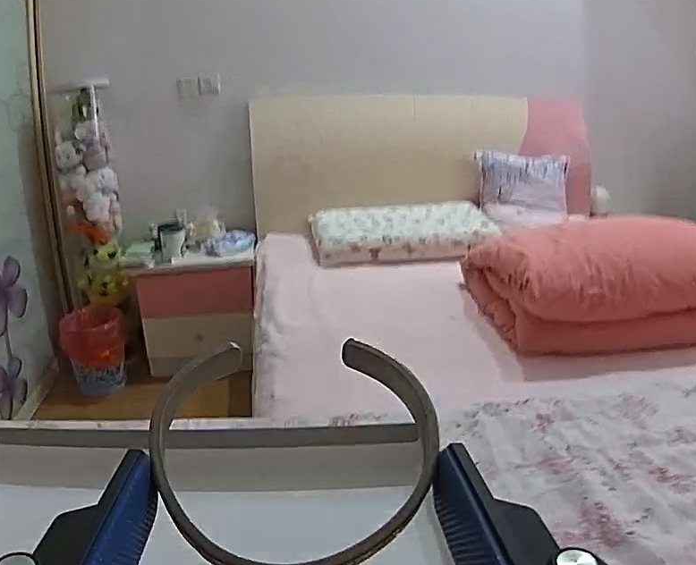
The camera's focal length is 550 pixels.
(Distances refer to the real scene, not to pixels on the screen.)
The straight-line distance between the spot at pixel (201, 301) and the spot at pixel (267, 333) is 69 cm.
The vector from the spot at pixel (250, 406) to the spot at pixel (407, 194) has a length of 107 cm.
Looking at the spot at pixel (407, 194) and the spot at pixel (250, 406), the one further back is the spot at pixel (407, 194).
Behind the spot at pixel (267, 333), at a greater camera distance, sits the spot at pixel (156, 369), by 66 cm.
Judging by eye, the spot at pixel (201, 301) is 199 cm from the camera.
The vector from the spot at pixel (643, 36) to the spot at pixel (156, 369) has a length of 274 cm.
The spot at pixel (643, 36) has a depth from the camera of 227 cm.
